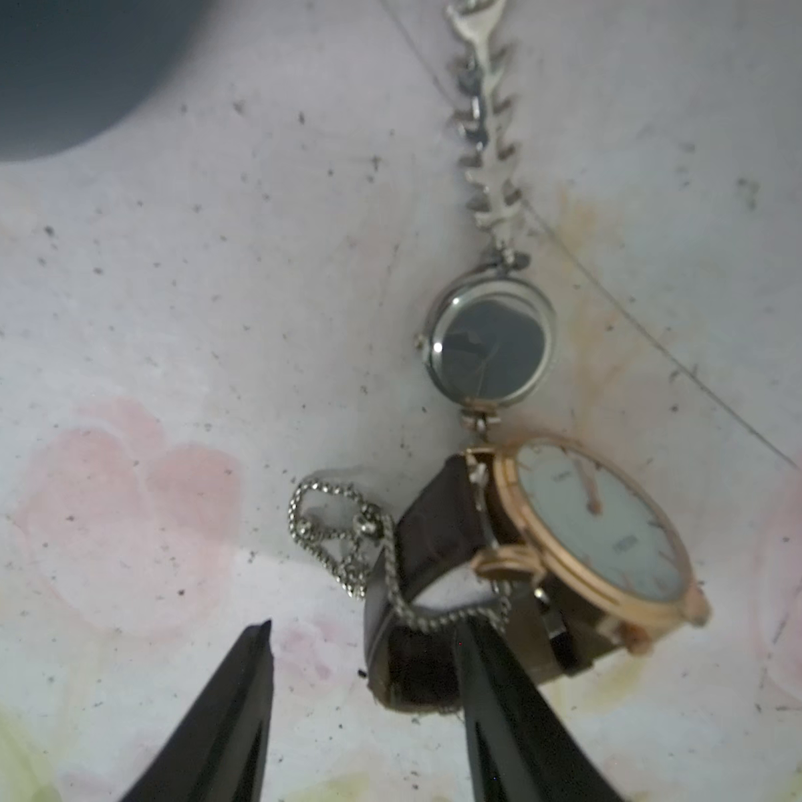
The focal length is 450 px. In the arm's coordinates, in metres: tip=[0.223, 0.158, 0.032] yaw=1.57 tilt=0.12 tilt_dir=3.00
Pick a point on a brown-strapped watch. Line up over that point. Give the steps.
Brown-strapped watch: at (594, 528)
Where the gripper would land: (364, 649)
Offset right in the picture ≈ 0.041 m
Offset up in the picture ≈ 0.031 m
Picture right, in the arm's axes = (cos(yaw), sin(yaw)) = (cos(1.57), sin(1.57)) = (0.001, 1.000)
Picture up, in the arm's axes = (-sin(yaw), cos(yaw)) = (-1.000, 0.001)
Move = offset right × picture right + offset up × picture up = 0.041 × (0.001, 1.000) + 0.031 × (-1.000, 0.001) = (-0.031, 0.041) m
New position = tip + move = (0.223, 0.158) + (-0.031, 0.041) = (0.192, 0.199) m
Length of the move = √((-0.031)² + 0.041²) = 0.051 m
Already lined up (within 0.02 m)? 0.051 ≥ 0.02, so no
